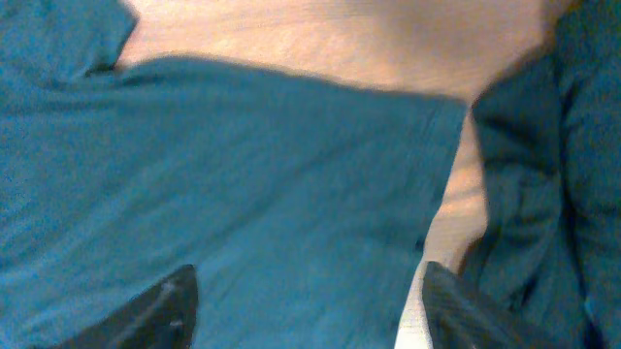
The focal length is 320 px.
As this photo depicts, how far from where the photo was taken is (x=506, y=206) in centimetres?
25.5

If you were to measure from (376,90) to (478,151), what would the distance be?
0.105 meters

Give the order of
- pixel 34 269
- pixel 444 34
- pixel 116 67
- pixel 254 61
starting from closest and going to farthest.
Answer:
pixel 444 34 → pixel 254 61 → pixel 116 67 → pixel 34 269

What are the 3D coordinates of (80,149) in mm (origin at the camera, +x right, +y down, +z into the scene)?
(-247, -25, 338)

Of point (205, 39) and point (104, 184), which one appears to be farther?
point (104, 184)

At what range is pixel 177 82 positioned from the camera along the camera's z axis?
317mm

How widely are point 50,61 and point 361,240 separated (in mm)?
379

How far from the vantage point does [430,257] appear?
288mm

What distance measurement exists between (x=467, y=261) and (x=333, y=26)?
9.69 inches

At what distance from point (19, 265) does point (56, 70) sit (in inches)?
8.88

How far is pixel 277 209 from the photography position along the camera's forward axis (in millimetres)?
306

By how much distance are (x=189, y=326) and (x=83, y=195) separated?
1.083ft

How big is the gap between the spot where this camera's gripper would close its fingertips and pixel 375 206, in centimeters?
20.6

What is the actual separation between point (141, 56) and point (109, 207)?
0.538 ft

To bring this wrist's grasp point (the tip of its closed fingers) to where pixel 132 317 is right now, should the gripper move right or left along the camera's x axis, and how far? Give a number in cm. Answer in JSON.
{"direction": "left", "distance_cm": 3.6}

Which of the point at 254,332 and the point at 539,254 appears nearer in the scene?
the point at 539,254

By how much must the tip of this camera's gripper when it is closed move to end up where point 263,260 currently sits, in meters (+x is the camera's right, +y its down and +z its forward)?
(-0.043, 0.051, 0.216)

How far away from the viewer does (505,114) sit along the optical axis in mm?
259

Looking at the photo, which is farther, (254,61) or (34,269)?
(34,269)

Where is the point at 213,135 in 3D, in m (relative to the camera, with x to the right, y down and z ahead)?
(-0.093, -0.038, 0.314)

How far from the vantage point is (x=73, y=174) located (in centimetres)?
34.1

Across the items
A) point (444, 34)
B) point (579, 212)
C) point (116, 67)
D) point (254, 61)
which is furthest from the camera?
point (116, 67)

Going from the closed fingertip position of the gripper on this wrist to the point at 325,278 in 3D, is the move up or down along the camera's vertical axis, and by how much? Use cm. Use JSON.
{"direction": "down", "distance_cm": 6.7}

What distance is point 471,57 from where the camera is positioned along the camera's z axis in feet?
0.898

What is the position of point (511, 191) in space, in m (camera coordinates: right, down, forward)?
(0.161, 0.014, 0.247)

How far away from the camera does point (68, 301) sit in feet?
1.148

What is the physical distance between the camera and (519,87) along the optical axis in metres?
0.256
